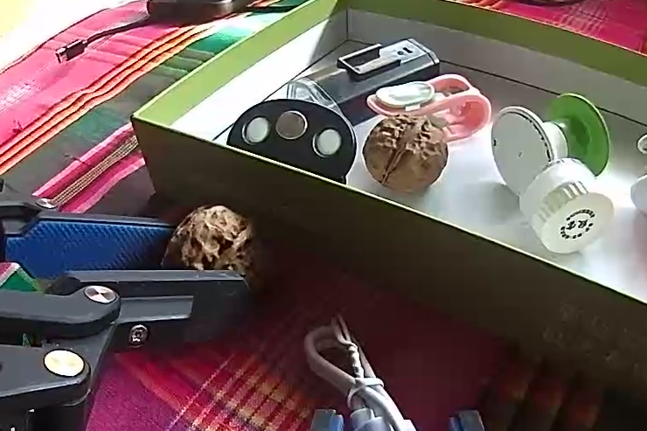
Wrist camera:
At a 2 in opening, is the walnut at (405, 149) narrow enough for the gripper fingers? (yes/no) -> yes
Does the white cap at (560, 205) appear to the left or to the right of the walnut at (405, 149) in the frame? -> right
